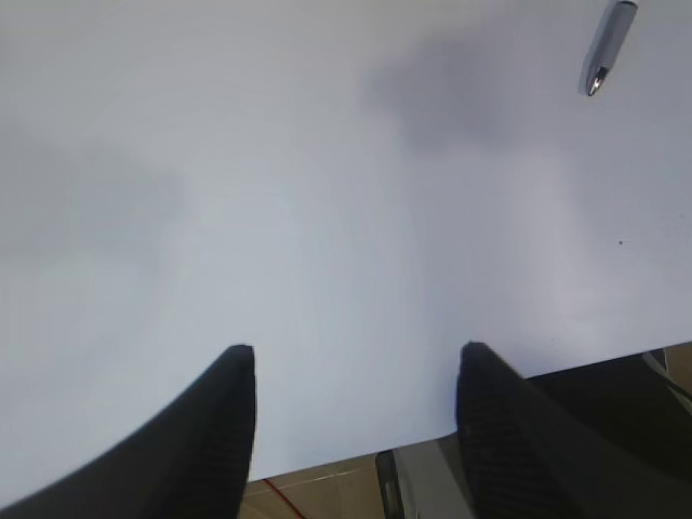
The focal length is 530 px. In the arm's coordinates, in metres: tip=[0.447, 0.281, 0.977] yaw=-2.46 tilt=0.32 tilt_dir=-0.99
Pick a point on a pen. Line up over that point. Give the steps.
Pen: at (601, 70)
Going straight down, the gripper lands at: (340, 277)
Gap right in the image ≈ 0.151 m
Gap up in the image ≈ 0.122 m
Image right, in the arm's axes = (cos(yaw), sin(yaw)) = (cos(-2.46), sin(-2.46)) = (-0.777, -0.630)
Image up, in the arm's axes = (-sin(yaw), cos(yaw)) = (0.630, -0.777)
Move = gap right * image right + gap up * image up = 0.151 * (-0.777, -0.630) + 0.122 * (0.630, -0.777) = (-0.040, -0.190) m
Target = tip + move = (0.447, 0.281) + (-0.040, -0.190) = (0.407, 0.091) m
Distance to move = sqrt((-0.040)^2 + (-0.190)^2) = 0.194 m
Lined up already (within 0.02 m)? 0.194 >= 0.02, so no
